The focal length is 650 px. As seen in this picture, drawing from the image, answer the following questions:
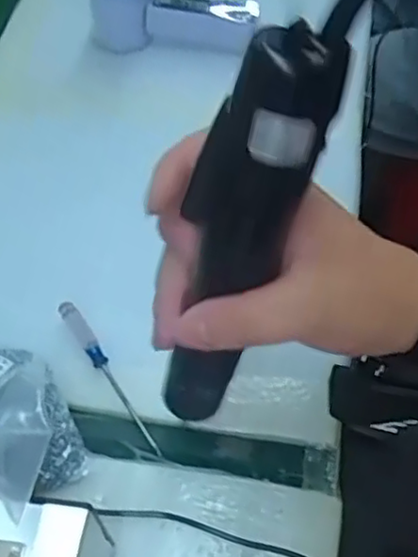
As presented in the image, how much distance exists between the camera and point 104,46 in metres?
0.625

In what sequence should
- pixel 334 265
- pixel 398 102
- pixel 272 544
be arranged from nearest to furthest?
1. pixel 334 265
2. pixel 272 544
3. pixel 398 102

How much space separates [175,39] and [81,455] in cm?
40.4

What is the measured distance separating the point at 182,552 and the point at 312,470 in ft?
0.293

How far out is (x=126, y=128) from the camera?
1.968ft

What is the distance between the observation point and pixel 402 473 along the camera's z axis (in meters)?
0.407

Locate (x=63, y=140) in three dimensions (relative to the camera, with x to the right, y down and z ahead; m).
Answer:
(-0.129, -0.122, 0.600)

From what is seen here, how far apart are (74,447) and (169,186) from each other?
178 millimetres

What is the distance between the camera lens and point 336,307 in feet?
0.939

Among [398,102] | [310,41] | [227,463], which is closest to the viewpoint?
[310,41]

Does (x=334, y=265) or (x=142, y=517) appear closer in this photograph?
(x=334, y=265)

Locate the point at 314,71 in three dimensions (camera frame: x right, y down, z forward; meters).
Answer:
(0.035, -0.067, 0.218)

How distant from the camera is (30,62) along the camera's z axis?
0.607 meters

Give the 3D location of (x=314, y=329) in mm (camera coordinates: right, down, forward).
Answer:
(47, 23, 285)

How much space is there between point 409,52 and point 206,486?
0.606 metres

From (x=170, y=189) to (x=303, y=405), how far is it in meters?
0.176

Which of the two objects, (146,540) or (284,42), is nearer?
(284,42)

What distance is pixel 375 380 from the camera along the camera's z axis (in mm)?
336

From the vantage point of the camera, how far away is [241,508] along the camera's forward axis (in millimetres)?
363

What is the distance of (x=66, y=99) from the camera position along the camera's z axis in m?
0.595

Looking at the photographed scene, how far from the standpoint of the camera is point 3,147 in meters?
0.594

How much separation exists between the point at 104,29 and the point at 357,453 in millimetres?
437

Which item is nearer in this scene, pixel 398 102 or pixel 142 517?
pixel 142 517
